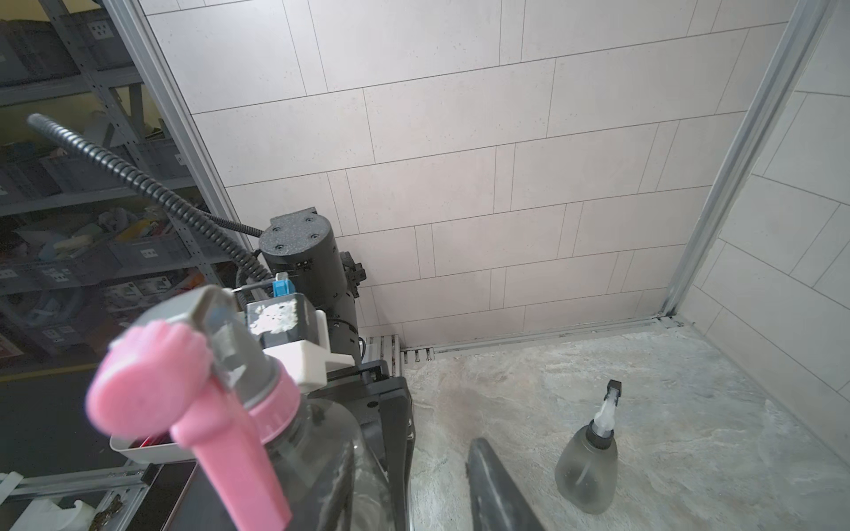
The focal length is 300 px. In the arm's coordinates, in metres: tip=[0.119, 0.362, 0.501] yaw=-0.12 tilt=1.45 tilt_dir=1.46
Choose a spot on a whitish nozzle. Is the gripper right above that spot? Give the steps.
Whitish nozzle: at (603, 419)
Where the gripper would land: below the picture
Gap right in the picture ≈ 0.230 m
Gap up in the picture ≈ 0.195 m
Picture right, in the arm's axes = (cos(yaw), sin(yaw)) = (cos(-0.12), sin(-0.12)) = (0.993, -0.120)
Picture up, in the arm's axes = (-sin(yaw), cos(yaw)) = (0.120, 0.993)
Move = gap right * picture right + gap up * picture up = 0.230 * (0.993, -0.120) + 0.195 * (0.120, 0.993) = (0.252, 0.166) m
New position = tip + move = (0.119, 0.362) + (0.252, 0.166) = (0.371, 0.528) m
Length of the move = sqrt(0.252^2 + 0.166^2) = 0.302 m
Lined up (within 0.02 m)? 0.302 >= 0.02, so no
